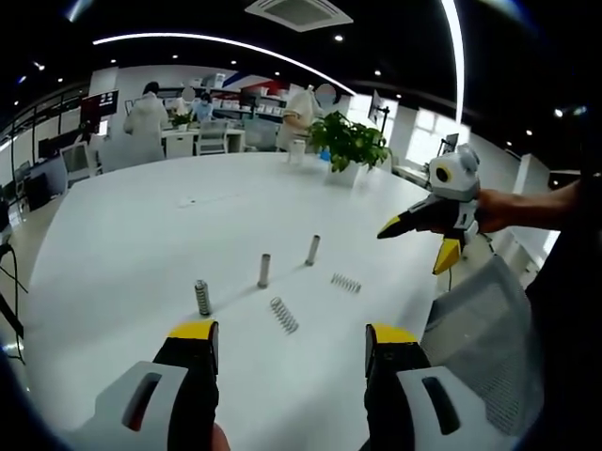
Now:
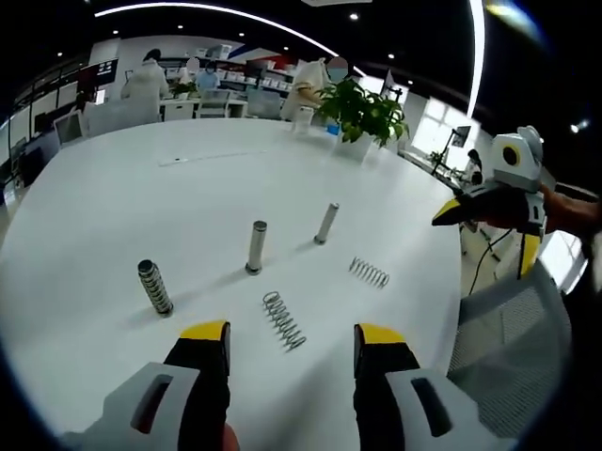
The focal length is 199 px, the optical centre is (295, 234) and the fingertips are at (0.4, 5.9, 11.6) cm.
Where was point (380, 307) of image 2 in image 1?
[354, 307]
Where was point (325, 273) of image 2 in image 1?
[313, 285]
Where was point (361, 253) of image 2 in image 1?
[341, 269]
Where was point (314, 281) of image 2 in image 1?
[305, 291]
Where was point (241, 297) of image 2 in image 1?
[255, 303]
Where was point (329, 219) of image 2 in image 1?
[314, 246]
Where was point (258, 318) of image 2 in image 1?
[267, 315]
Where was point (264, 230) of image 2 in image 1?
[269, 259]
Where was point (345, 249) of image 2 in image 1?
[329, 267]
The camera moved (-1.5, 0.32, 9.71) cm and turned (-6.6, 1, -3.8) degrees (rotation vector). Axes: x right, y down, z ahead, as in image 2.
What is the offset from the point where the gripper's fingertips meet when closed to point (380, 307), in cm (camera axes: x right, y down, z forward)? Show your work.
In image 1: (354, 307)
Lens distortion: too large to triangulate
Depth ≈ 19.9 cm
Right of the camera ≈ 9.5 cm
Down from the camera ≈ 8.3 cm
From the fingertips = (right, down, depth) − fingertips = (9.5, 8.3, 19.9) − (0.4, 5.9, 11.6) = (9.1, 2.4, 8.3) cm
Between the fingers? no
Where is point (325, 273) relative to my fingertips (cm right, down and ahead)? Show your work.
In image 1: (313, 285)
Lens distortion: small
Corrected for the turn = (313, 285) rotated by (6.6, -1, 3.8) degrees = (307, 262)
Shift in x = 307 − 325 = -18 px
Pixels from centre = 307 − 295 = 12 px
Depth = (focal length × move right − pixels from centre × move ahead) ÷ shift = (199 × (-1.5) − 12 × 9.71) ÷ (-18) = (-298.5 − 116.52) ÷ (-18) = -415.02 ÷ (-18) = 23.1 cm
Right of the camera ≈ 3.6 cm
Down from the camera ≈ 4.7 cm
From the fingertips = (right, down, depth) − fingertips = (3.6, 4.7, 23.1) − (0.4, 5.9, 11.6) = (3.2, -1.2, 11.5) cm
Between the fingers? no
